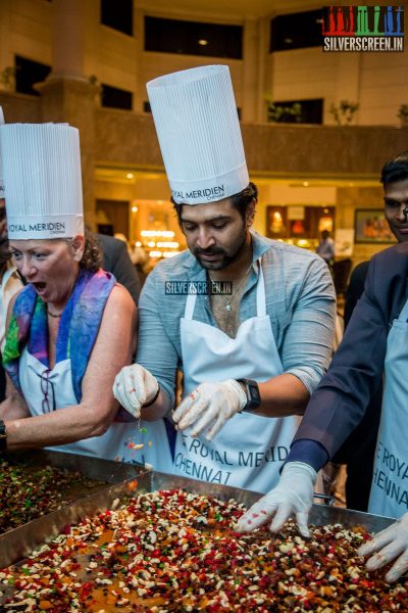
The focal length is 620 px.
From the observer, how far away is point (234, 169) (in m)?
1.80

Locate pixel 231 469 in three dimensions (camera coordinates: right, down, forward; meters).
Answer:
(0.08, 0.47, 1.82)

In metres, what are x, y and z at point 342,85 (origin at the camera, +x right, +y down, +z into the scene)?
(2.98, -4.77, 13.45)

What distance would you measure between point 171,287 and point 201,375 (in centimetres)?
29

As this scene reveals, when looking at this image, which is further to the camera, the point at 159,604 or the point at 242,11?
the point at 242,11

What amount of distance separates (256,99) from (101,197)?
4665 mm

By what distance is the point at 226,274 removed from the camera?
1891 mm

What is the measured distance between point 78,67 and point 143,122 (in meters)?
1.69

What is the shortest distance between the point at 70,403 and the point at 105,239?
145cm

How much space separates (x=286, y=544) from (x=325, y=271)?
2.72 ft

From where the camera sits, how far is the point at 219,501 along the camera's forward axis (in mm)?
1543

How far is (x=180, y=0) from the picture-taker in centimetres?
1405

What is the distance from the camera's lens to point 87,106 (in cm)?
1056

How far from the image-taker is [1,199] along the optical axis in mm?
2174

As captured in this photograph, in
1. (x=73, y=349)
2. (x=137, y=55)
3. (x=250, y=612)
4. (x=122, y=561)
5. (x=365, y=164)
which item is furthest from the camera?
(x=137, y=55)

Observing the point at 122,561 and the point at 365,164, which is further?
the point at 365,164

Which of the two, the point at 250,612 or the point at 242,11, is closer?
the point at 250,612

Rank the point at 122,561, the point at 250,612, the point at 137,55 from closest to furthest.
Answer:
the point at 250,612 → the point at 122,561 → the point at 137,55

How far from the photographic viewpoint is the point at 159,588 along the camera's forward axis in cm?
120

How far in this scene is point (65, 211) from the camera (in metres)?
1.97

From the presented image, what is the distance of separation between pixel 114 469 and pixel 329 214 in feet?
43.9

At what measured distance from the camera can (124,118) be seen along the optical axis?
11391 mm

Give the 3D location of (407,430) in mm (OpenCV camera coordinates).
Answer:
(466, 284, 1429)
